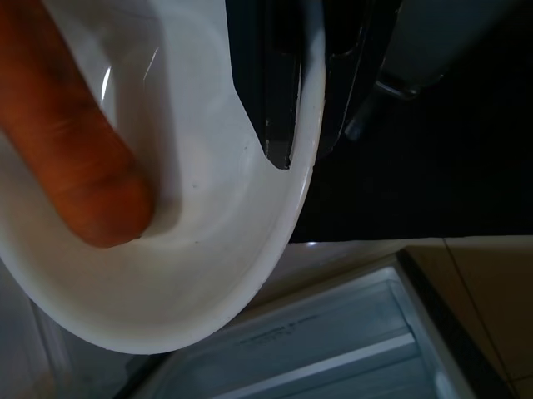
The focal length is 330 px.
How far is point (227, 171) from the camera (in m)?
0.128
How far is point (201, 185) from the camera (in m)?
0.137
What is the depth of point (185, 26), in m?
0.130
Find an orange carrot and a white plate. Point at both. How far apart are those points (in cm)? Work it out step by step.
Orange carrot: pixel (75, 157), depth ≈ 12.2 cm
White plate: pixel (209, 250), depth ≈ 12.6 cm
Difference across the image ≈ 6.1 cm
Depth difference = 12.6 - 12.2 = 0.4 cm
Total distance = √(difference across the image² + depth difference²) = √(6.1² + 0.4²) = 6.1 cm
